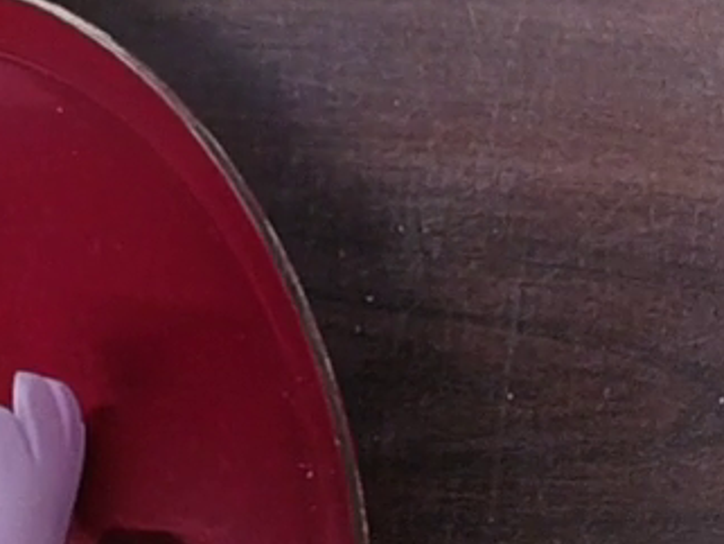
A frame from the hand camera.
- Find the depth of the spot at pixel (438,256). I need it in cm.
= 16.4
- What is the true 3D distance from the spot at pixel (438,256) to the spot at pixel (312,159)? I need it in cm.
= 3.6
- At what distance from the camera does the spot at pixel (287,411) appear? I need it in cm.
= 15.7
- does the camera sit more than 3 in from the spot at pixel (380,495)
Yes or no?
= Yes.
